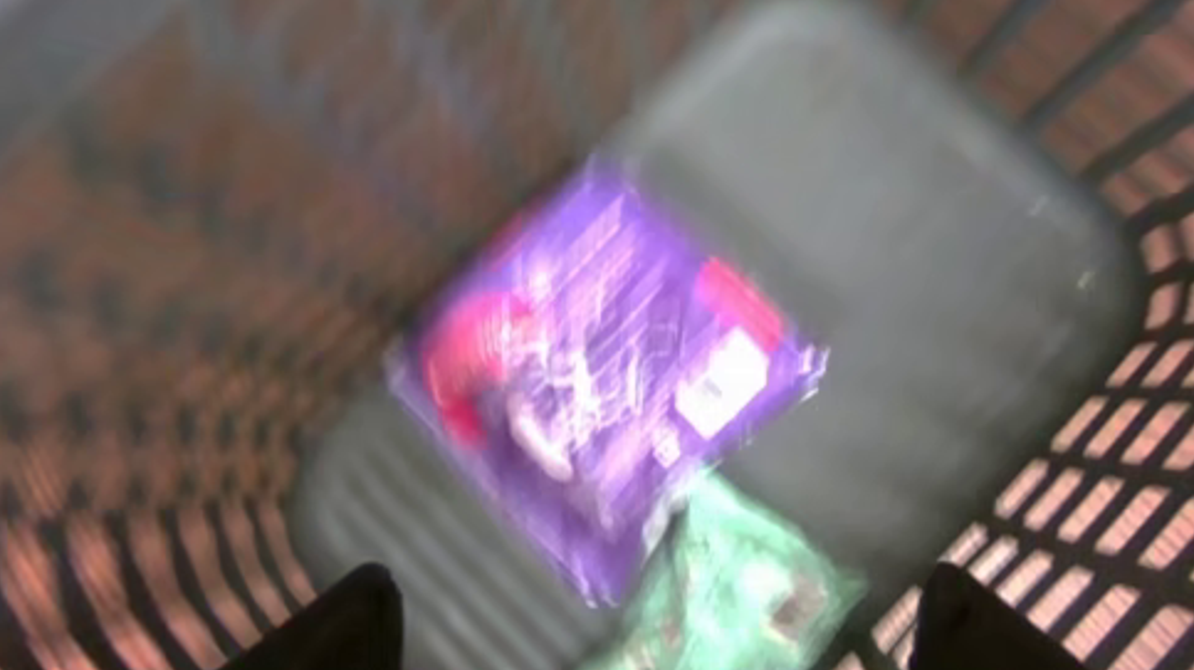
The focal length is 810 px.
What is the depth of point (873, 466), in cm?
34.5
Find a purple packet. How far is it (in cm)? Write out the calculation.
Position in the image: (599, 359)
Opposite edges: (475, 264), (696, 466)
Span in pixels = √((696 − 475)² + (466 − 264)²) = 299 px
Physical span ≈ 12.4 cm
Distance from the camera = focal length × physical span / span in pixels = 810 × 12.4 / 299 = 33.6 cm
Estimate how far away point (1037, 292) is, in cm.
35.2
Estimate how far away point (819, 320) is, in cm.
35.6
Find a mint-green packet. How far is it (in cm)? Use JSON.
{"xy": [742, 604], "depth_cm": 32.8}
